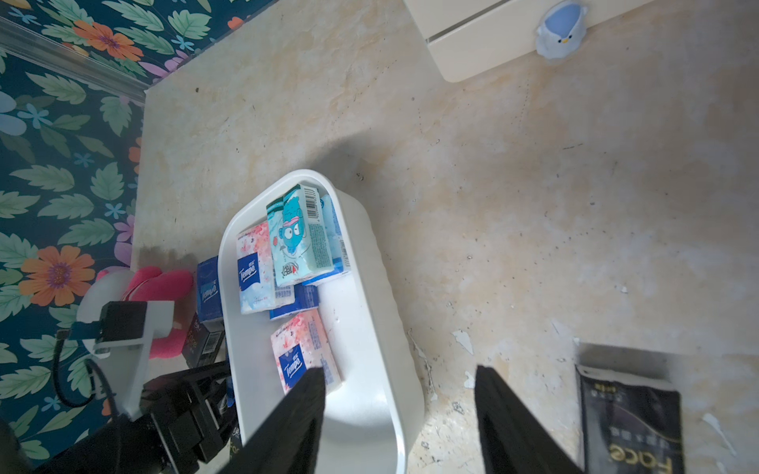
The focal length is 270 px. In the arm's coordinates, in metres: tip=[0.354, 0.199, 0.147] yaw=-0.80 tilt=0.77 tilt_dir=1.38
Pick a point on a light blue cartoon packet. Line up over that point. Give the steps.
Light blue cartoon packet: pixel (301, 254)
Going straight down, the gripper lands at: (471, 323)
Offset right in the picture ≈ -0.120 m
Offset up in the picture ≈ 0.051 m
Picture right, in the arm's axes = (cos(yaw), sin(yaw)) = (cos(-0.80), sin(-0.80)) = (0.697, -0.717)
Picture up, in the arm's axes = (-sin(yaw), cos(yaw)) = (0.717, 0.697)
Move = offset right × picture right + offset up × picture up = -0.120 × (0.697, -0.717) + 0.051 × (0.717, 0.697) = (-0.047, 0.122) m
New position = tip + move = (0.354, 0.199) + (-0.047, 0.122) = (0.307, 0.321) m
Distance to move = √((-0.047)² + 0.122²) = 0.131 m
Lined up to begin with (within 0.02 m)? 0.131 ≥ 0.02, so no
